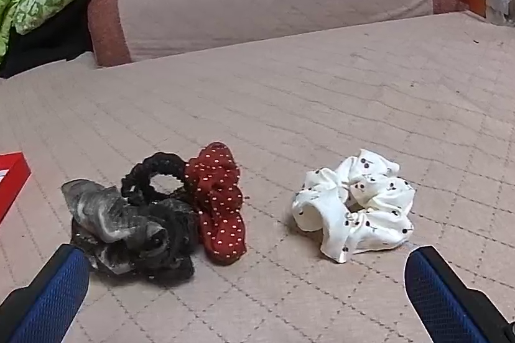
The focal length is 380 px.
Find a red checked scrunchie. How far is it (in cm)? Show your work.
Pixel: (210, 175)
Edges: (196, 210), (242, 196)
Size in pixels = √((242 - 196)² + (210 - 196)²) = 48 px
Actual size ≈ 3.4 cm
Depth = focal length · actual size / size in pixels = 380 · 3.4 / 48 = 26.9 cm
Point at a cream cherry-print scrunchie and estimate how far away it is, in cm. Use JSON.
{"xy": [369, 181], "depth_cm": 25.9}
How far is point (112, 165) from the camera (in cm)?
40.8
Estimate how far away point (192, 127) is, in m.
0.449
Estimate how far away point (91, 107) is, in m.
0.560
